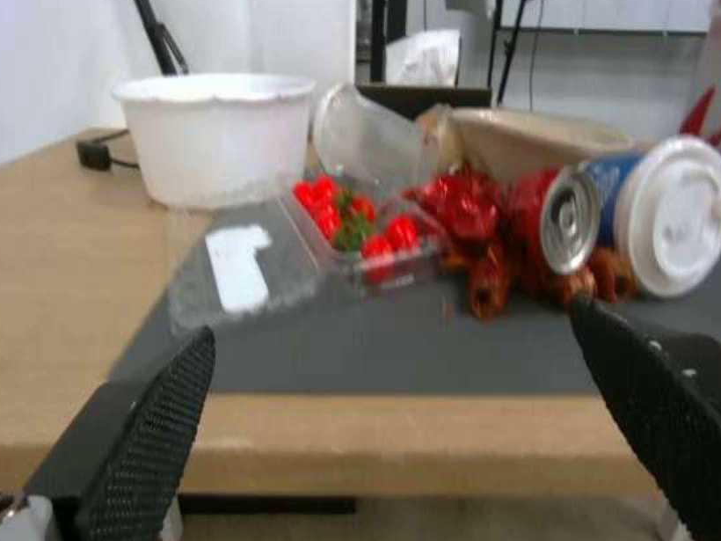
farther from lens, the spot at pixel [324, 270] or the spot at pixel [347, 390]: The spot at pixel [324, 270].
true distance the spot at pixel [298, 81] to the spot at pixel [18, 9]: 54.0 centimeters.
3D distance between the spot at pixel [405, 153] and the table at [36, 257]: 35.8 centimeters.
